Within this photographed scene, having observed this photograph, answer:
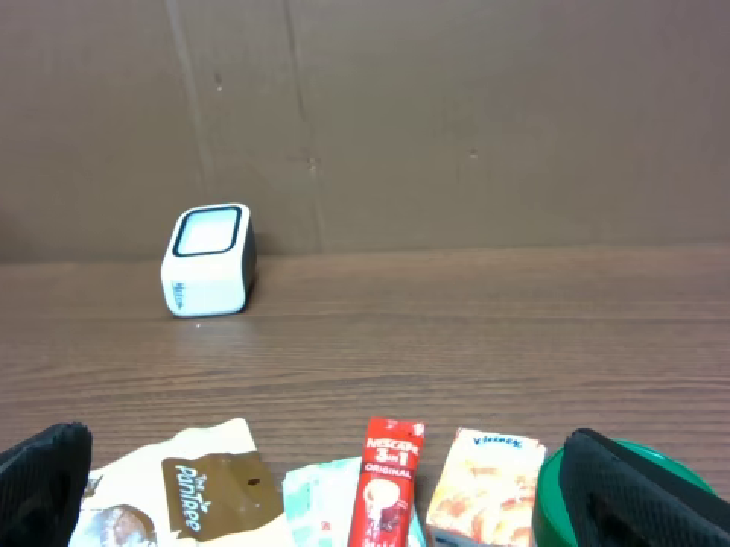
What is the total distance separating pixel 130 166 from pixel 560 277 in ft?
1.830

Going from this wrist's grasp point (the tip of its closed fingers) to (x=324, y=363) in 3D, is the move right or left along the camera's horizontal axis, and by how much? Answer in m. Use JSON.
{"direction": "left", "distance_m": 0.029}

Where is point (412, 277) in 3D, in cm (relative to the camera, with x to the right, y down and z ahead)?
(5.3, 0.4, 56.7)

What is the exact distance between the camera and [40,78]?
0.611m

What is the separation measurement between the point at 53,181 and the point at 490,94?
603 millimetres

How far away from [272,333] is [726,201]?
1.655 feet

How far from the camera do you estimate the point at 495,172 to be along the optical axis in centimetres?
58.0

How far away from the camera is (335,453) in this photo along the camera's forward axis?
1.111 ft

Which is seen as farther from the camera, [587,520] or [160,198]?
[160,198]

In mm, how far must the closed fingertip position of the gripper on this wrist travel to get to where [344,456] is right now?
257

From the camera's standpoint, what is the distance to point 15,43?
1.953 feet

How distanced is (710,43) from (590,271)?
0.243 meters

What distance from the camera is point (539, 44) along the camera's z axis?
1.696 feet

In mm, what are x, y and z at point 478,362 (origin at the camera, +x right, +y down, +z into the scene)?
(93, 74, 417)

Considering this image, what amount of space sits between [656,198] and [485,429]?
0.375m

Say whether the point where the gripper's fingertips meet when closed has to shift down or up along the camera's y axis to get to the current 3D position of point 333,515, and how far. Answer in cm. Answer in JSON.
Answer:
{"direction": "down", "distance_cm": 9.6}

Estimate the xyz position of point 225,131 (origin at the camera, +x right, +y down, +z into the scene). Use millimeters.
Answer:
(-175, -178, 606)

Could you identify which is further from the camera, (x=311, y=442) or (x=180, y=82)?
(x=180, y=82)

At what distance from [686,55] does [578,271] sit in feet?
0.762

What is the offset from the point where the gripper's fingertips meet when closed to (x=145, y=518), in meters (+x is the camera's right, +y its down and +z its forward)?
(-0.117, 0.104, 0.174)

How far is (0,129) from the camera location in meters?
0.653

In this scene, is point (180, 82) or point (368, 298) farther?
point (180, 82)

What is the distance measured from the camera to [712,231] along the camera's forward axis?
57.5 centimetres

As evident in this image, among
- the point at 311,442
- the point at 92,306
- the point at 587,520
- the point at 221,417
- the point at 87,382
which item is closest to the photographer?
the point at 587,520

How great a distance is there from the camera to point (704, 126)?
53.0cm

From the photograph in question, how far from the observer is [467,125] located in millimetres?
561

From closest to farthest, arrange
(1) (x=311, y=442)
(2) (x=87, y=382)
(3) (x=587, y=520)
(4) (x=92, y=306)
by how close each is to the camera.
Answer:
(3) (x=587, y=520) → (1) (x=311, y=442) → (2) (x=87, y=382) → (4) (x=92, y=306)
